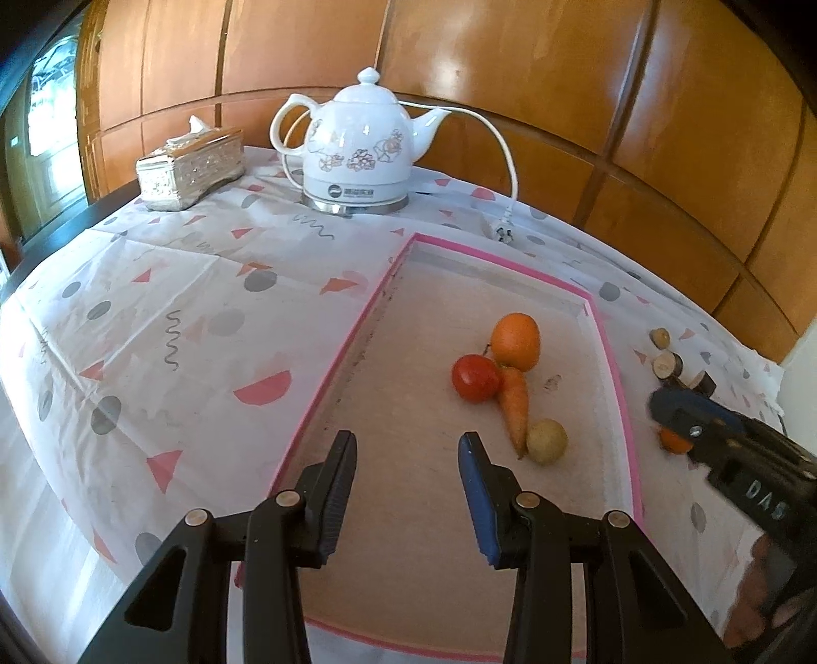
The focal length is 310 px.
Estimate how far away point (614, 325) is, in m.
0.311
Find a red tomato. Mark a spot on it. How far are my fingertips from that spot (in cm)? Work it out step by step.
Where the fingertips would meet: pixel (405, 437), depth ≈ 13.1 cm
Red tomato: pixel (475, 378), depth ≈ 18.0 cm
Forward = object depth - fingertip depth = 18.0 - 13.1 = 4.9 cm
Right of the fingertips ≈ 4.1 cm
Down from the fingertips ≈ -2.1 cm
Straight-line distance = √(forward² + right² + down²) = √(4.9² + 4.1² + (-2.1)²) = 6.7 cm
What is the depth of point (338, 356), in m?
0.165
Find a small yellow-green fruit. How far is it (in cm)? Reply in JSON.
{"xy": [547, 441], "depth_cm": 16.3}
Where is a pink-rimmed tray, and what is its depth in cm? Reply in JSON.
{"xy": [353, 342], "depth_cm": 18.3}
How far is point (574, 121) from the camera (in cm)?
31.9
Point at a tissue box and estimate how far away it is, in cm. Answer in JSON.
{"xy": [192, 169], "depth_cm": 31.9}
